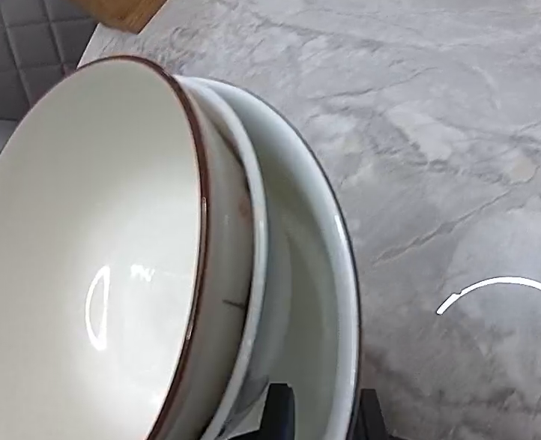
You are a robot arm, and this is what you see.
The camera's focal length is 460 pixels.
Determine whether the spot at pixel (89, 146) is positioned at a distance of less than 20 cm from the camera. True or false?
True
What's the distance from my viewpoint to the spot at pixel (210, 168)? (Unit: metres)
0.098 m
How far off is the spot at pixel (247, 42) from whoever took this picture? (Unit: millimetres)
416 mm
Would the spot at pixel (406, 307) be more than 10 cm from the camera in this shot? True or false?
True
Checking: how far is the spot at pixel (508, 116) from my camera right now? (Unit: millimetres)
258 mm
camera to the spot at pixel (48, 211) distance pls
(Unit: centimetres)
14.8 cm
